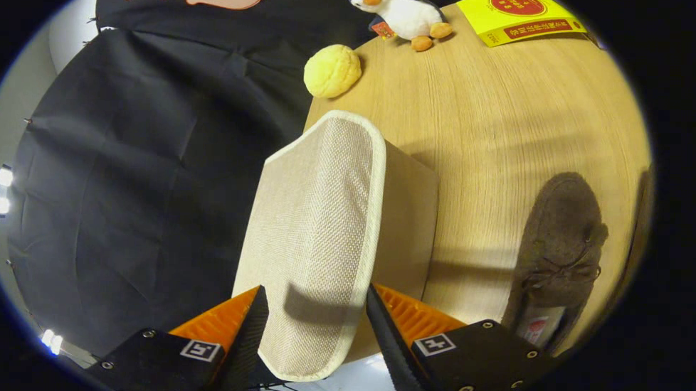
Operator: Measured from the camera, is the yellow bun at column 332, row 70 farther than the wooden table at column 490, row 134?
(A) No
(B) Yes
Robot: (B)
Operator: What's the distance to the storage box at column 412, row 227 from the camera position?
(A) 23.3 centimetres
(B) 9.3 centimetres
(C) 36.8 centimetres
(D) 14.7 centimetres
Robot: (A)
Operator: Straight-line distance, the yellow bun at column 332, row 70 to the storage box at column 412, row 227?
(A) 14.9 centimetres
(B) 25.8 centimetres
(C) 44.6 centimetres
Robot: (C)
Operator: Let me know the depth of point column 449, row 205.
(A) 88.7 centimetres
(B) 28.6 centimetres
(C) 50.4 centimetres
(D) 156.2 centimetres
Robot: (B)
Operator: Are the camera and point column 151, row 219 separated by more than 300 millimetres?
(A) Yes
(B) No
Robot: (A)
